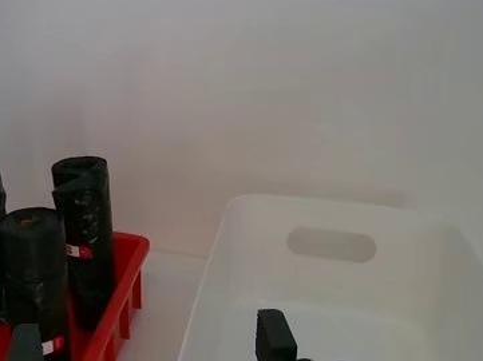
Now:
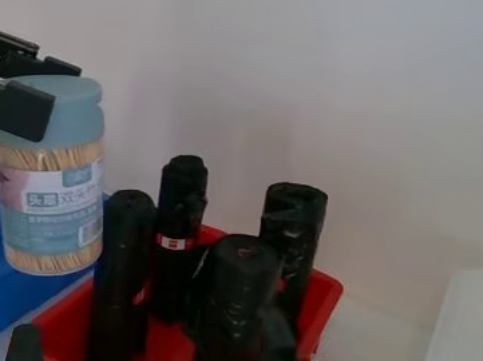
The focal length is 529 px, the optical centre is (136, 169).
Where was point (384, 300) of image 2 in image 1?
[195, 246]
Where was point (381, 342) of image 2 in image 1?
[197, 282]
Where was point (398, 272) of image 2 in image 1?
[198, 218]
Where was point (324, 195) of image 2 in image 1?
[103, 160]
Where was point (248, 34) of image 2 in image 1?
[17, 34]
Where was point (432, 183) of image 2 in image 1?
[202, 133]
